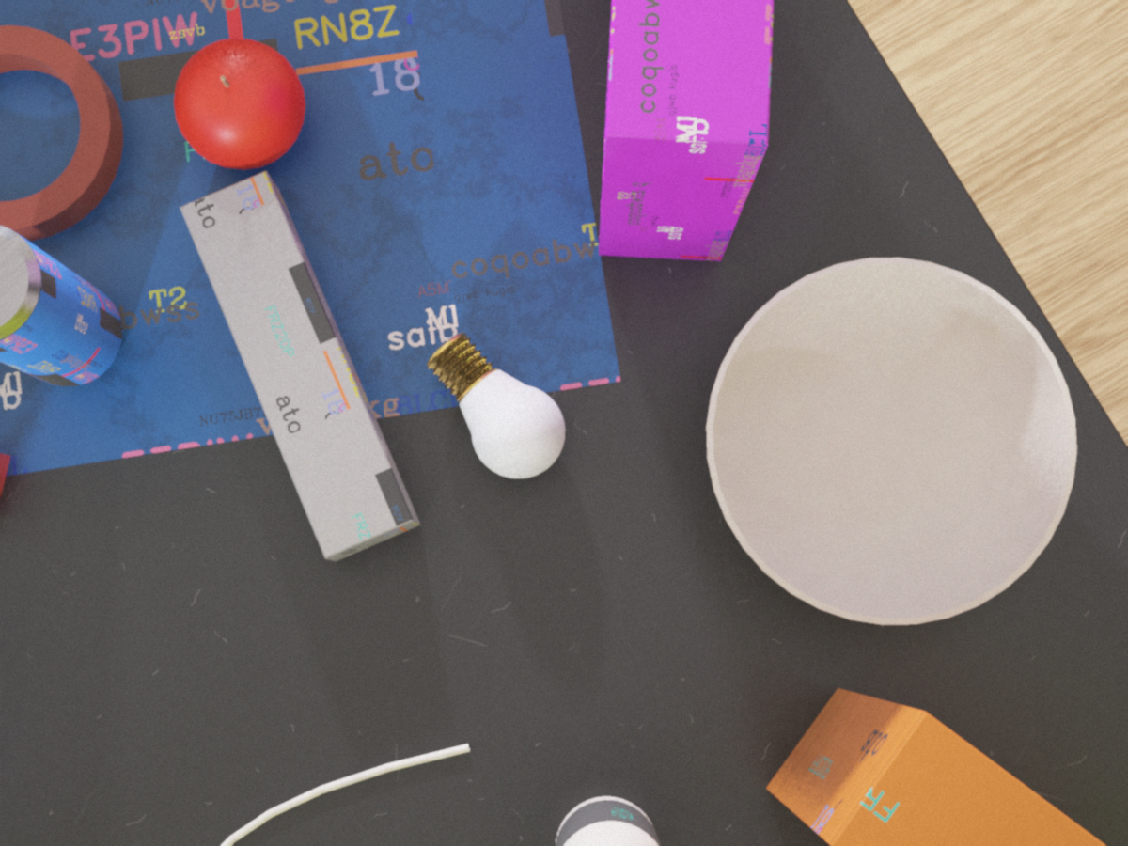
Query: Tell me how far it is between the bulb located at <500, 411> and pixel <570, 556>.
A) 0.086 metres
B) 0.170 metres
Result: A
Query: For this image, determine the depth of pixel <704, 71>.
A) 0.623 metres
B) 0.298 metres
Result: A
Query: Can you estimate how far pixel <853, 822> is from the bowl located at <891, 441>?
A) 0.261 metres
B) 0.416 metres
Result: A
